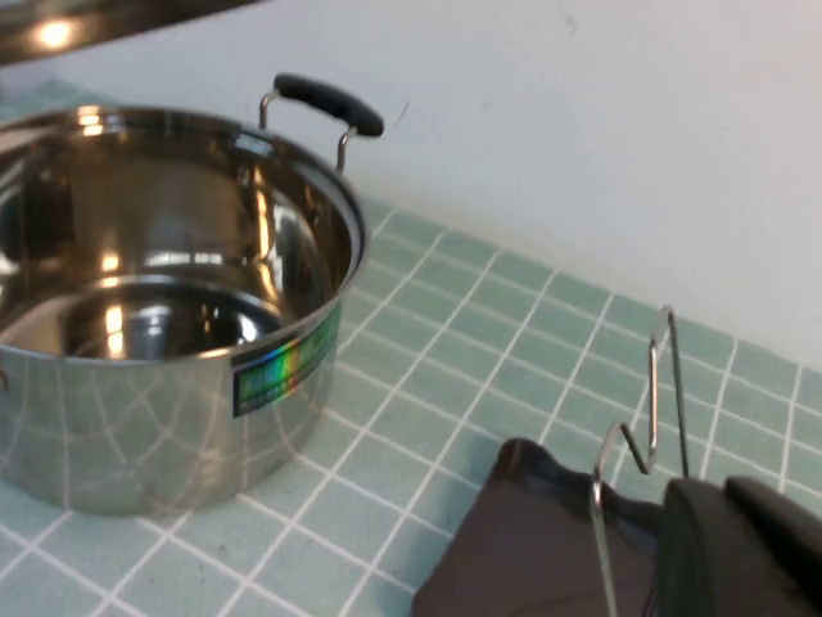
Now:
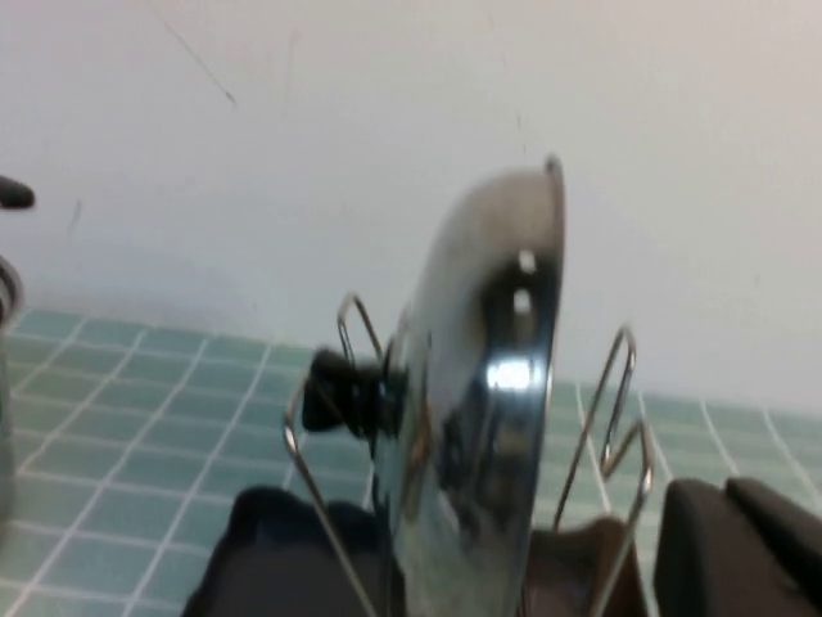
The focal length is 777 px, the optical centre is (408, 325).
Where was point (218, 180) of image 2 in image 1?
[546, 109]
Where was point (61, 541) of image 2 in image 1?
[357, 437]
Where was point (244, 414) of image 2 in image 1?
[519, 346]
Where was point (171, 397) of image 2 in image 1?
[457, 312]
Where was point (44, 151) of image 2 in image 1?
[392, 50]
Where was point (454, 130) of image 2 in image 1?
[817, 108]
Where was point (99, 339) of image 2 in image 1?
[404, 234]
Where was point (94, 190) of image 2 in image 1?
[428, 95]
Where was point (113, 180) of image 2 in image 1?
[448, 89]
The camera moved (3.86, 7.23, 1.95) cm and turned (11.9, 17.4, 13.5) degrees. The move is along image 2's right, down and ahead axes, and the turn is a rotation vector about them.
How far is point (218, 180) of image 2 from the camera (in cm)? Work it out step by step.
In image 1: (546, 109)
Lens distortion: small
Without the rotation = (546, 109) rotated by (-11.9, -17.4, -13.5) degrees = (275, 278)
Disparity in y = 278 − 180 = 98 px
Pixels from centre = 278 − 325 = -47 px
Depth = (focal length × move down − pixels from centre × move ahead) / disparity = (777 × 7.23 − (-47) × 1.95) / 98 = (5617.71 − (-91.65)) / 98 = 5709.36 / 98 = 58.3 cm
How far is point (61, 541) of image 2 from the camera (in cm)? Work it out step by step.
In image 1: (357, 437)
Lens distortion: small
Without the rotation = (357, 437) rotated by (-11.9, -17.4, -13.5) degrees = (151, 663)
Disparity in y = 663 − 541 = 122 px
Pixels from centre = 663 − 325 = 338 px
Depth = (focal length × move down − pixels from centre × move ahead) / disparity = (777 × 7.23 − 338 × 1.95) / 122 = (5617.71 − 659.1) / 122 = 4958.61 / 122 = 40.6 cm
